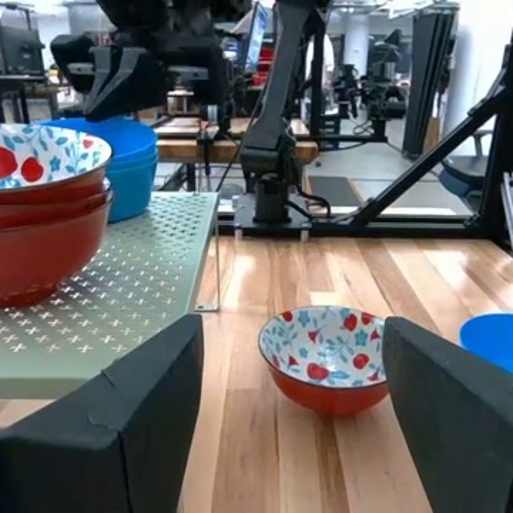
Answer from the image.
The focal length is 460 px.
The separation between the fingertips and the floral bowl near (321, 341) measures 323 millimeters.
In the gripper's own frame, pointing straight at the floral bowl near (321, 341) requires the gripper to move down.
